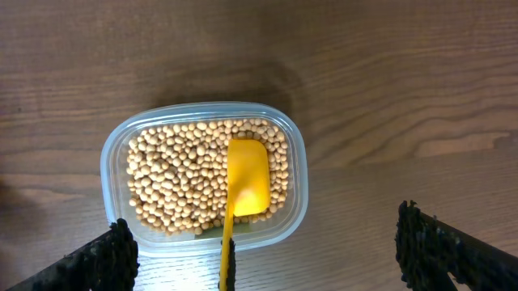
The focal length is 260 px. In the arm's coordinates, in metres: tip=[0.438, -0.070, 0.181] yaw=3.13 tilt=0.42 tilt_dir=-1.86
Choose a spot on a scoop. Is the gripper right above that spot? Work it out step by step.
Scoop: at (247, 158)
Going straight down, the gripper lands at: (238, 184)
Gap right in the picture ≈ 0.007 m
Gap up in the picture ≈ 0.020 m
Picture right, in the arm's axes = (cos(yaw), sin(yaw)) = (cos(3.13), sin(3.13)) = (-1.000, 0.012)
Picture up, in the arm's axes = (-sin(yaw), cos(yaw)) = (-0.012, -1.000)
Move = gap right × picture right + gap up × picture up = 0.007 × (-1.000, 0.012) + 0.020 × (-0.012, -1.000) = (-0.007, -0.020) m
Goal = tip + move = (0.438, -0.070) + (-0.007, -0.020) = (0.431, -0.090) m
Distance to move = √((-0.007)² + (-0.020)²) = 0.021 m
Lined up (within 0.02 m)? 0.021 ≥ 0.02, so no
